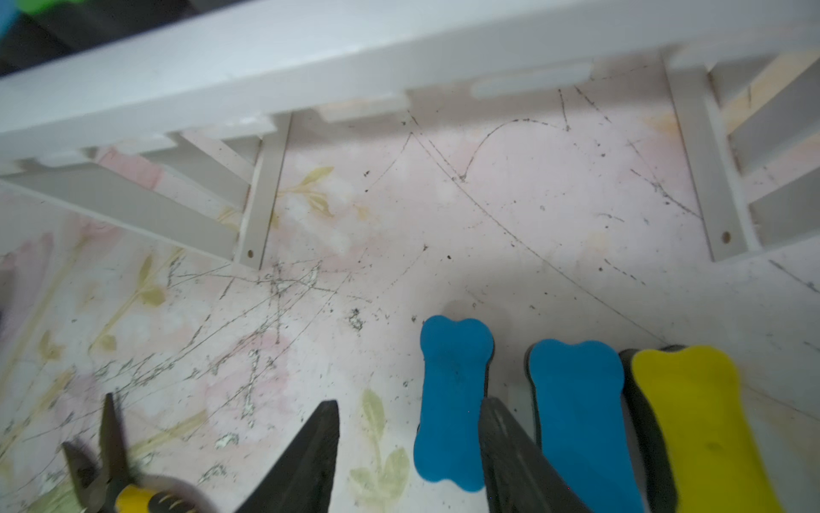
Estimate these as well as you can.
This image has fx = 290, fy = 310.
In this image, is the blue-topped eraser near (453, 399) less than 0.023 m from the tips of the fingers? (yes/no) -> No
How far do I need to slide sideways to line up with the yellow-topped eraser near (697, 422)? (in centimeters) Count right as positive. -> 12
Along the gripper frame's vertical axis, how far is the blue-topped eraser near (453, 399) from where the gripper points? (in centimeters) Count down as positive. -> 4
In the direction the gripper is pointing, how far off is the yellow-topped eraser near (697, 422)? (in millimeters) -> 12
